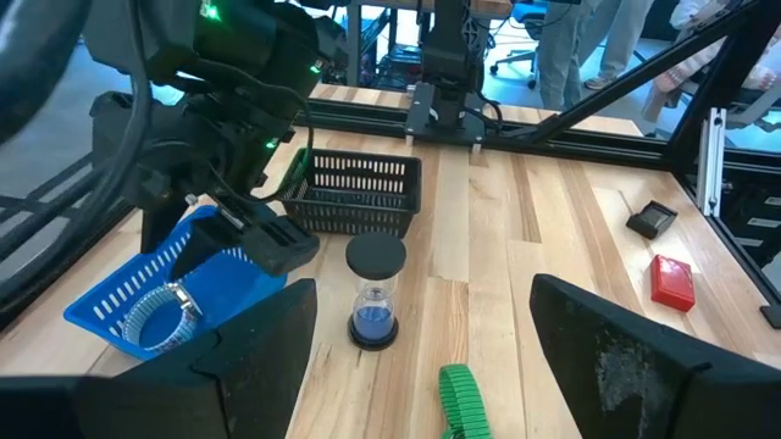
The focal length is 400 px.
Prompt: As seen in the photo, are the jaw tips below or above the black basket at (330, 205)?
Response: below

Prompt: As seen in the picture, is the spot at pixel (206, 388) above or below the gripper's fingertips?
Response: below

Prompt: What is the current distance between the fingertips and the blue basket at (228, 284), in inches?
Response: 13.0

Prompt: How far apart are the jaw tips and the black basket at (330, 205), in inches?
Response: 12.6

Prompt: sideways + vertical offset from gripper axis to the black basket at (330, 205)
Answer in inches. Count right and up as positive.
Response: -3.1, -2.7

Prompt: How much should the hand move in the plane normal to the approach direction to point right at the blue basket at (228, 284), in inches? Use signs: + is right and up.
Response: -6.8, -5.3

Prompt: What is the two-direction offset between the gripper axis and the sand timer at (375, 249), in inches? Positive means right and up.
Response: -1.0, -2.6

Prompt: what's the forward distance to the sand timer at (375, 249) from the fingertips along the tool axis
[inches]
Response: 7.1

